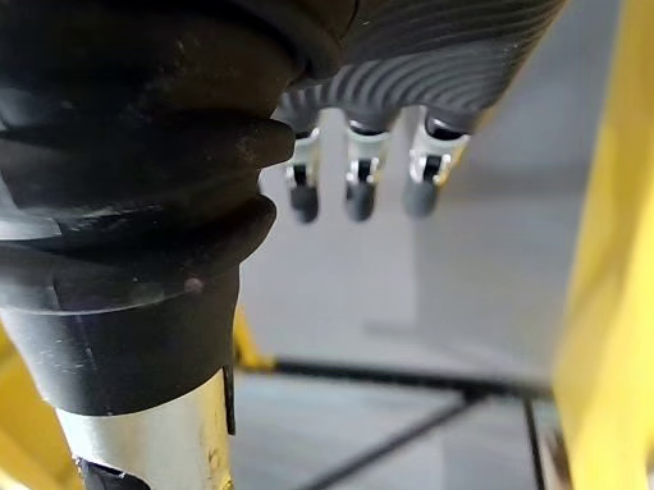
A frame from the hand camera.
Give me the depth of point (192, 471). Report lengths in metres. 0.067 metres
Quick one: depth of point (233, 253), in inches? 2.3 inches
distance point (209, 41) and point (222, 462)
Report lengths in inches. 2.9 inches
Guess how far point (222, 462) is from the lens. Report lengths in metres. 0.073 metres
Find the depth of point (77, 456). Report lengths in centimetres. 6.2 centimetres
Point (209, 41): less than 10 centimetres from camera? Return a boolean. true
